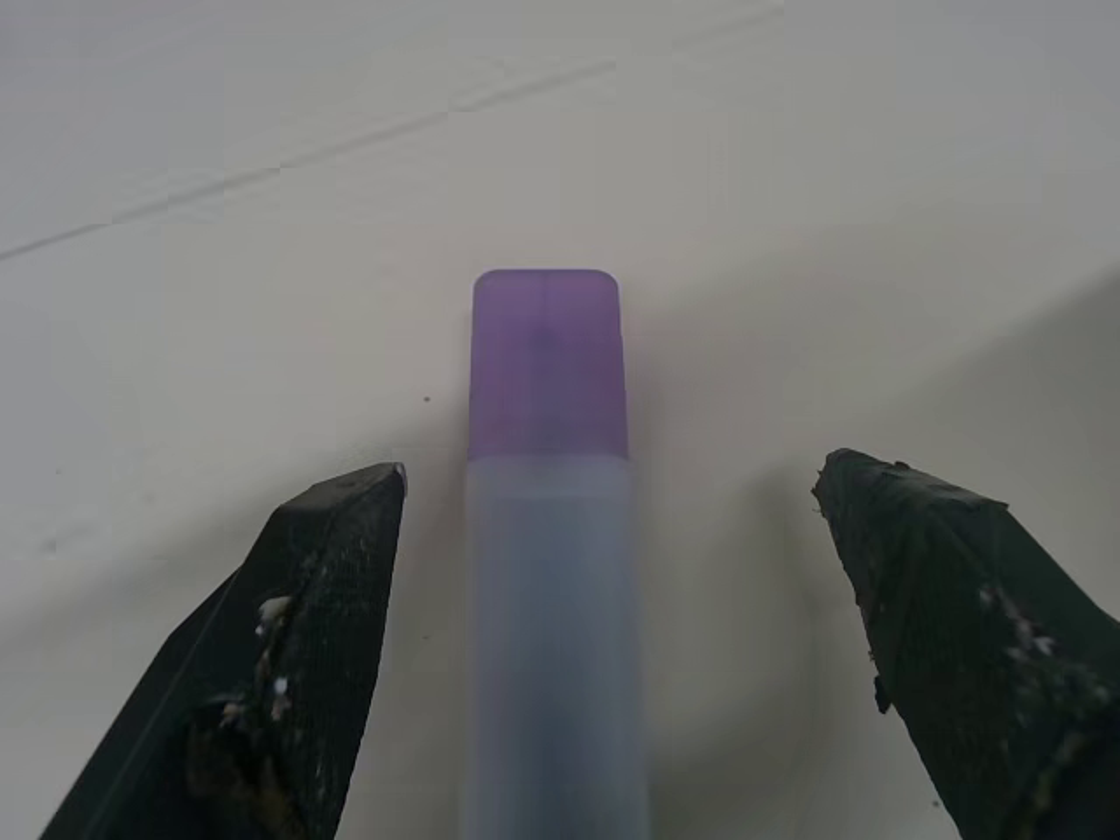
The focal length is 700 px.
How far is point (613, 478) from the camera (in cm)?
10.6
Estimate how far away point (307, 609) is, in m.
0.066
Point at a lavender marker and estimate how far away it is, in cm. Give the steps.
Pixel: (545, 524)
Edges: (468, 554), (632, 554)
Size in pixels = 632 - 468 = 164 px
Real size ≈ 2.4 cm
Distance from the camera = focal length * real size / size in pixels = 700 * 2.4 / 164 = 10.2 cm
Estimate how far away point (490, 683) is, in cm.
9.4
